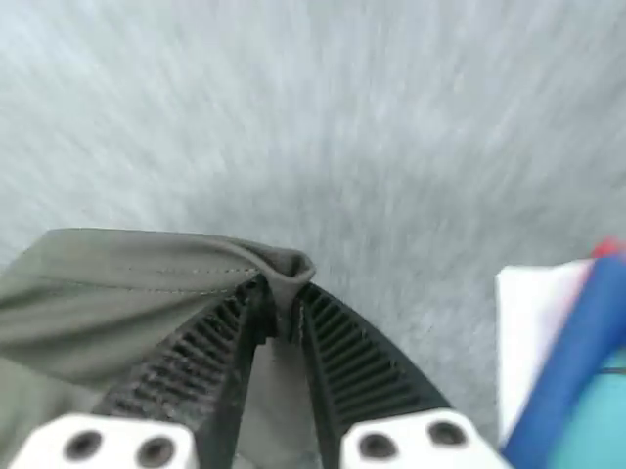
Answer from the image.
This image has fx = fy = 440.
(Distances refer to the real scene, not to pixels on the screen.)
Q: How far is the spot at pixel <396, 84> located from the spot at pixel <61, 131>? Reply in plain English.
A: About 17.1 cm apart.
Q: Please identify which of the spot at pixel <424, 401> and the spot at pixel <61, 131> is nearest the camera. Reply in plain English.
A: Looks like the spot at pixel <424, 401>.
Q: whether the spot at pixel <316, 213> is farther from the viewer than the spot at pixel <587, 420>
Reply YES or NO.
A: YES.
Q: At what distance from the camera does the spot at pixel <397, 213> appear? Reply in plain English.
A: I'd estimate 21.3 cm.
